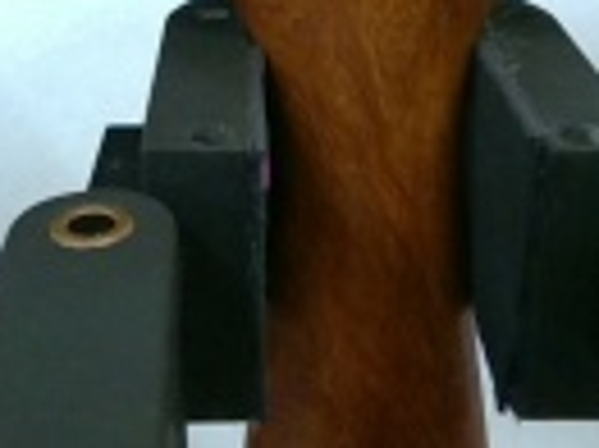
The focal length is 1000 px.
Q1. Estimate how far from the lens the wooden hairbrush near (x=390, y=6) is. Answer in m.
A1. roughly 0.090 m

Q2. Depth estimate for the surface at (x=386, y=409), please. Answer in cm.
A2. roughly 9.3 cm

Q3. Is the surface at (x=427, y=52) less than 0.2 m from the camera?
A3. yes

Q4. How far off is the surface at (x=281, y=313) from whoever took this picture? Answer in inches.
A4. roughly 3.7 in

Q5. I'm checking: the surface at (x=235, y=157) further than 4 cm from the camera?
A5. yes

